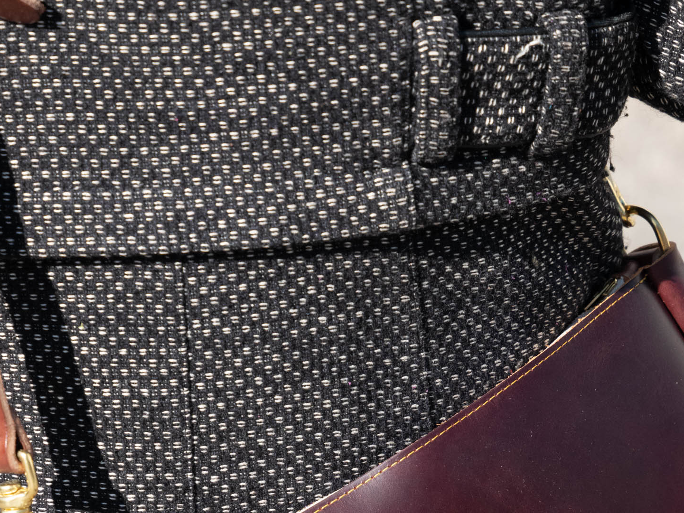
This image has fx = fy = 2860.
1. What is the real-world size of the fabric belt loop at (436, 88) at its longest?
~0.06 metres
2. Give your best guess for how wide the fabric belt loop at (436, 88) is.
~0.02 metres
